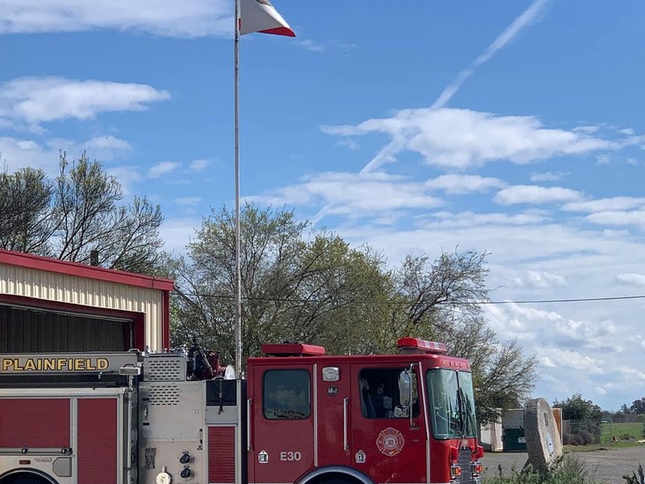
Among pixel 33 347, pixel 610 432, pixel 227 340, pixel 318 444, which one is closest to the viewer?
pixel 318 444

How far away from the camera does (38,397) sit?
16624 mm

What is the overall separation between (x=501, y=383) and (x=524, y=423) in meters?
26.8

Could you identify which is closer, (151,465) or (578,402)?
(151,465)

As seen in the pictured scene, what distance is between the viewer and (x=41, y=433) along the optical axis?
54.3 feet

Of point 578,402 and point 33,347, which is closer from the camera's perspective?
point 33,347

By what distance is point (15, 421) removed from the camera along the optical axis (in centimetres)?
1661

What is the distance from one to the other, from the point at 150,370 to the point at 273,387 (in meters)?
1.74

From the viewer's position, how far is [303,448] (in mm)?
15653

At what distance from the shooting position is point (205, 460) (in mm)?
15990

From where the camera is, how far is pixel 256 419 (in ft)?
52.0

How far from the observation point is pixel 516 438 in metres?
59.3

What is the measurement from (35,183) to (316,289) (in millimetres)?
10832

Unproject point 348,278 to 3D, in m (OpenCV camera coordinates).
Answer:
(0.95, 1.33, 45.52)

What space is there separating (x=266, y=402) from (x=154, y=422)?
1.57m

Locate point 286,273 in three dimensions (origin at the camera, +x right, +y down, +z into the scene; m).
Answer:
(-1.26, 1.11, 44.56)

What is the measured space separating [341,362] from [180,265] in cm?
2970

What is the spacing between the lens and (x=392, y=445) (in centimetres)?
1541

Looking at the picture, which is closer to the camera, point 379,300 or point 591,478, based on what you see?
point 591,478

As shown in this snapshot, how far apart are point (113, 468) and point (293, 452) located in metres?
2.41

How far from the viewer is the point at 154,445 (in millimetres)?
16243

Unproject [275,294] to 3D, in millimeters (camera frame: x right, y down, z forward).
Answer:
(-1667, 1847, 44200)

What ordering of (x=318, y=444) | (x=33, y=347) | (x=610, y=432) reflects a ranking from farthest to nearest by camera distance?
(x=610, y=432) → (x=33, y=347) → (x=318, y=444)
